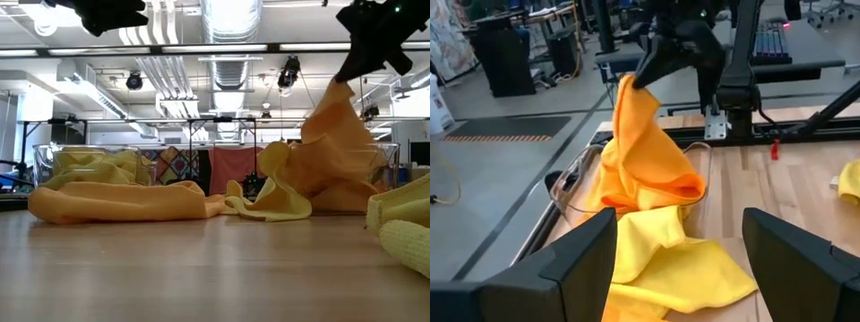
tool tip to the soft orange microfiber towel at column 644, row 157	351 millimeters
